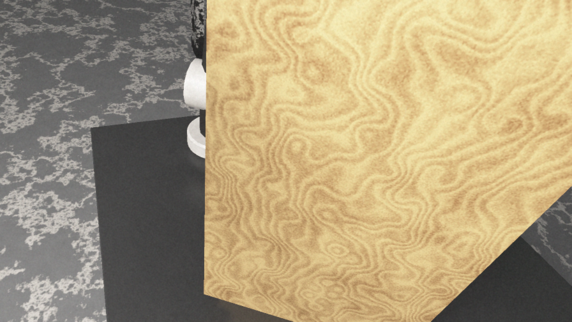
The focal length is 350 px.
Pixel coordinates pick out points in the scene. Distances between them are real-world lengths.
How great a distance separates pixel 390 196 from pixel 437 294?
0.526 feet

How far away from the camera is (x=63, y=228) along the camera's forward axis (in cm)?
125.6

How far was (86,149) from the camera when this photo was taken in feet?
5.092

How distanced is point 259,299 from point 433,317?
227mm

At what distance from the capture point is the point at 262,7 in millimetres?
233

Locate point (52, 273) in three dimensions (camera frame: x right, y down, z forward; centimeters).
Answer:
(-75.8, 36.3, 113.4)

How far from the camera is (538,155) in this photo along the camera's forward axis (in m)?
0.256

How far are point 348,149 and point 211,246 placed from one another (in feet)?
0.765

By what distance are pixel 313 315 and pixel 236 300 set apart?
4.48 inches

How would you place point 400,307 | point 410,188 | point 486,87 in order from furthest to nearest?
1. point 400,307
2. point 410,188
3. point 486,87

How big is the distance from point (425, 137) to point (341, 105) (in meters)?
0.069

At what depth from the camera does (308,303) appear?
1.538 ft

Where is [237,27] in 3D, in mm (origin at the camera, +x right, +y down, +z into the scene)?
(-34, -94, 246)

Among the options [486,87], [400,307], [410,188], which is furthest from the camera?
[400,307]

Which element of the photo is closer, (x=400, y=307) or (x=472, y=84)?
(x=472, y=84)

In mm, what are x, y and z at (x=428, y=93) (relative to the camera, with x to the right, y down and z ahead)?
(100, -47, 245)

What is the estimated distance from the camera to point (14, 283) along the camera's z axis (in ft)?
3.579

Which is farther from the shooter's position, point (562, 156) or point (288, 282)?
point (288, 282)

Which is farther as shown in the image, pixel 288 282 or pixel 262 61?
pixel 288 282

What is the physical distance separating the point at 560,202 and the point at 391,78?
2.100 m

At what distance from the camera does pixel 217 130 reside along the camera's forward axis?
31.0 centimetres

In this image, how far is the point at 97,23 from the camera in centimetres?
243.8

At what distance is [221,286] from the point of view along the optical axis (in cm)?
49.3
